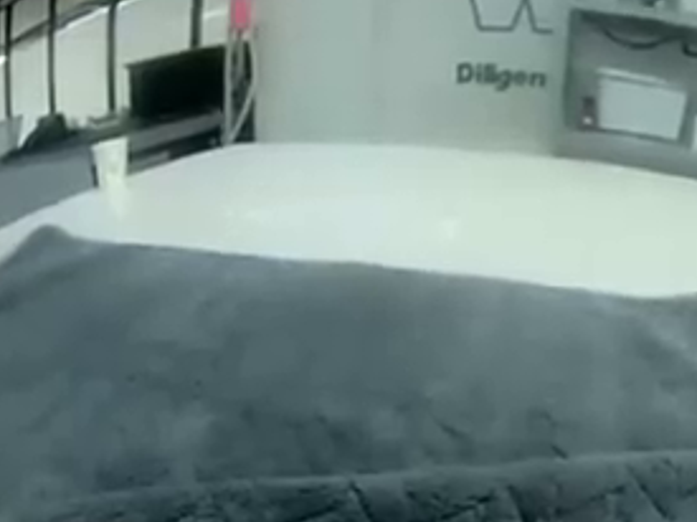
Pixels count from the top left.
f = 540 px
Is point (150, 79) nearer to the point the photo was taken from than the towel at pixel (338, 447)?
No.
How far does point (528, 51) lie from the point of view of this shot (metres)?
2.471 m.
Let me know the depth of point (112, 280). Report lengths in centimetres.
43.3 cm.
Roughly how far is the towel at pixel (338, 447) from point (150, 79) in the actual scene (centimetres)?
420.5 cm.
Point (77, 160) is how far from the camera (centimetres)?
221.3 cm.
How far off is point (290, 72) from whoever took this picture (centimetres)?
288.2 cm.
